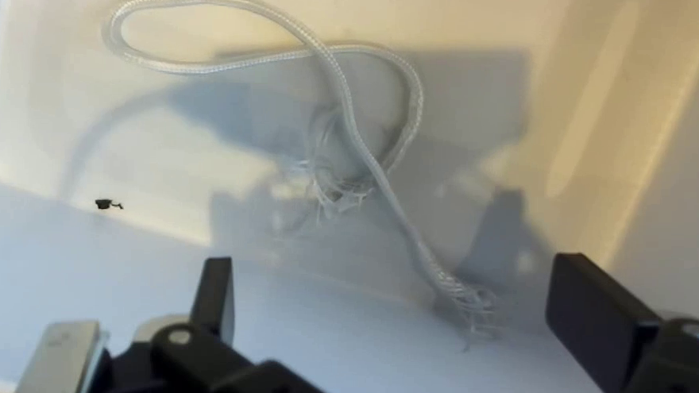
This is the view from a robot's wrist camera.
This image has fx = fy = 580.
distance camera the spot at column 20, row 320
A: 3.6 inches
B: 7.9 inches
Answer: B
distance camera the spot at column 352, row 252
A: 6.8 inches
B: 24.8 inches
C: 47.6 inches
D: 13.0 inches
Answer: D
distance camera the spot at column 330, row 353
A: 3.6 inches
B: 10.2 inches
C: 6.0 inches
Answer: B
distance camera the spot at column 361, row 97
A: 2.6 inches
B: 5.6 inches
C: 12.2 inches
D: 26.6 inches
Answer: C
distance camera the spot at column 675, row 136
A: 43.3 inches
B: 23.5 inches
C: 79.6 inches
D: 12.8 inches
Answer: D
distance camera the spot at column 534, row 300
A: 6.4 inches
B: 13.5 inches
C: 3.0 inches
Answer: B
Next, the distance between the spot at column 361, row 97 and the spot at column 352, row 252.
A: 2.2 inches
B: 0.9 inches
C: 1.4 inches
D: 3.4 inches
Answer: D
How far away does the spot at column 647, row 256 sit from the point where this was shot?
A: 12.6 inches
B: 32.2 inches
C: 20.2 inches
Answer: A
